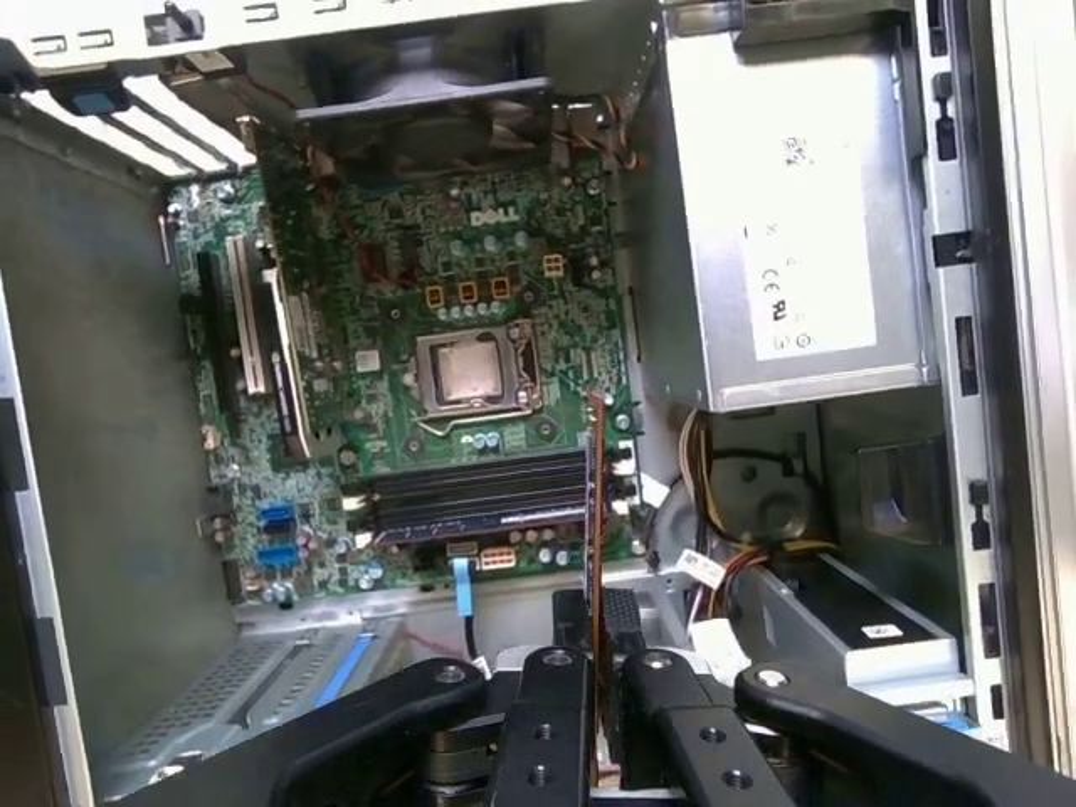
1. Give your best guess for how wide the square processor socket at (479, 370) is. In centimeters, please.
approximately 6.6 cm
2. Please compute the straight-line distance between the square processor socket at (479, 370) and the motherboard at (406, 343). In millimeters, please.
approximately 45 mm
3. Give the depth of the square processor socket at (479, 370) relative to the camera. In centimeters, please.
approximately 37.1 cm
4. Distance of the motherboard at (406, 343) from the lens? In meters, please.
approximately 0.376 m
